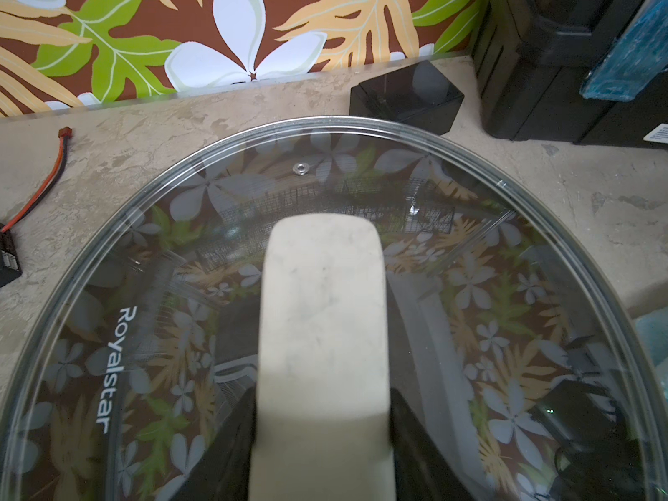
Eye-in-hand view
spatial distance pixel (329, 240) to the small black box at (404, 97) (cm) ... 25.9
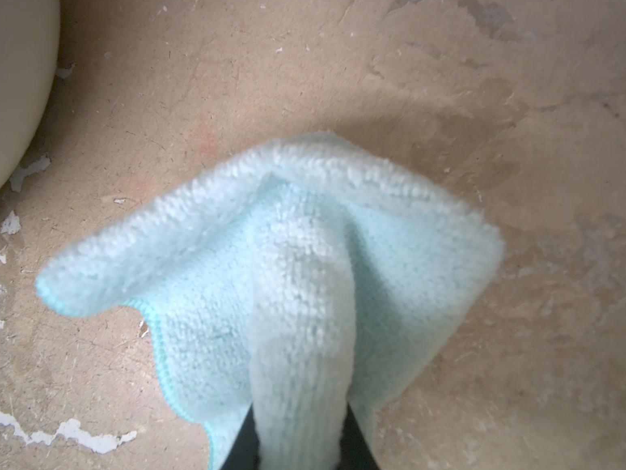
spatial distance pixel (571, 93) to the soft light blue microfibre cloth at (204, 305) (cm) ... 18.5
